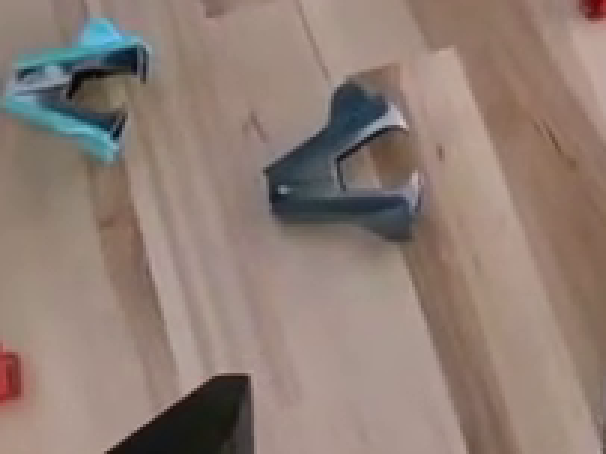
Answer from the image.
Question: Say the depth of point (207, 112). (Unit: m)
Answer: 0.371

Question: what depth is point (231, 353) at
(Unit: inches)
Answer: 13.4

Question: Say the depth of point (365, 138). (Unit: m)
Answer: 0.342

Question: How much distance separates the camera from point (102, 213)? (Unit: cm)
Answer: 36.1

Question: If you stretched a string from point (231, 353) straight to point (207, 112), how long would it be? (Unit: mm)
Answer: 94

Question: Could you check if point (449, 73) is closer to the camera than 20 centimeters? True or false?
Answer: false

